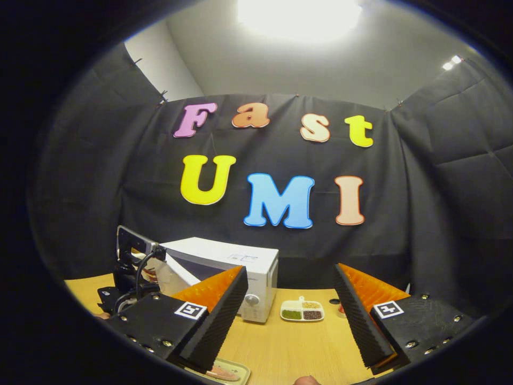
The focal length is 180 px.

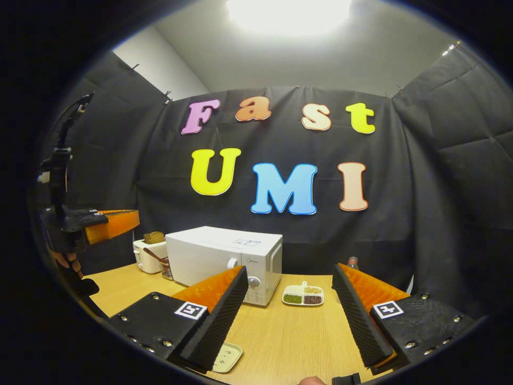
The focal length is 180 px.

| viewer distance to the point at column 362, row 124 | 83.0 cm |
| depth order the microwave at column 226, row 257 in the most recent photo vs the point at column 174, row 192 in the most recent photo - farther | The point at column 174, row 192 in the most recent photo |
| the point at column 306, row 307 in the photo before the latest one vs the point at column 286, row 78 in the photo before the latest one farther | The point at column 286, row 78 in the photo before the latest one |
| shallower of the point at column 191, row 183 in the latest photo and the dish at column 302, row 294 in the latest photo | The dish at column 302, row 294 in the latest photo |
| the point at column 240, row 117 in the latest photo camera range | 105.2 cm |
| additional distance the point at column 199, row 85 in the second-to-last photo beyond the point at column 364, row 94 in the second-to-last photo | 54.0 cm |
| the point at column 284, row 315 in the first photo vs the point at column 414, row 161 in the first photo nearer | The point at column 284, row 315 in the first photo |
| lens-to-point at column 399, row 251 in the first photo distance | 62.6 cm |
